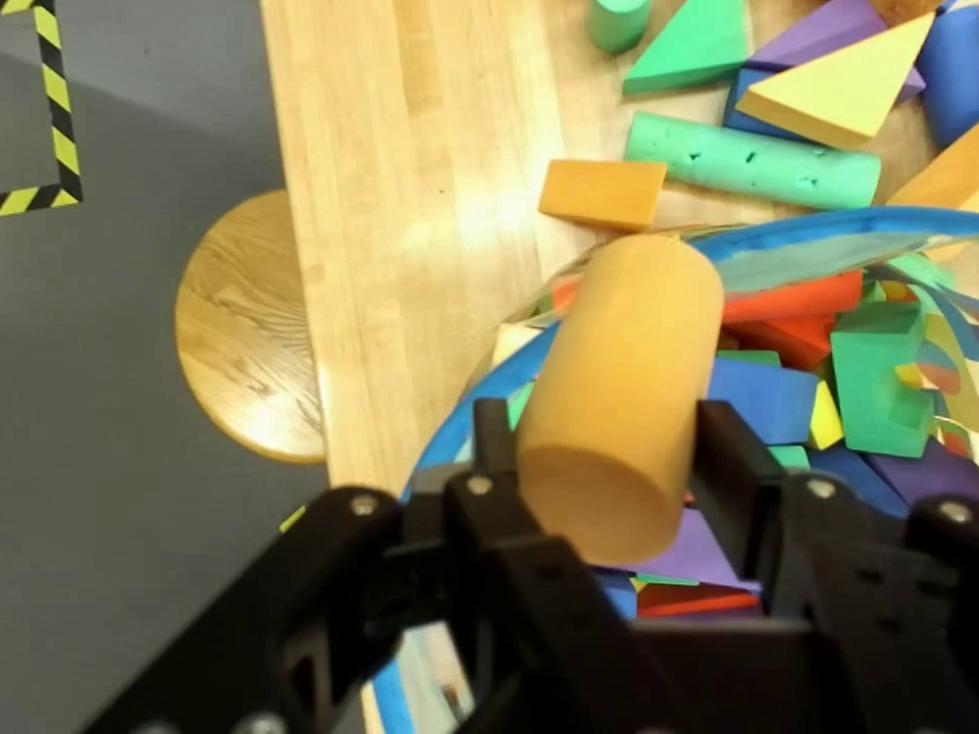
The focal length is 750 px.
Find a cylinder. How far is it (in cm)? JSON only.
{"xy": [608, 421], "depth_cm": 14.8}
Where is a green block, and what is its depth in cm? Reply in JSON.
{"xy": [880, 329], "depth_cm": 38.9}
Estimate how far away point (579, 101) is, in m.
0.521
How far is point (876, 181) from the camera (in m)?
0.458
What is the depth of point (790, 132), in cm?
46.7
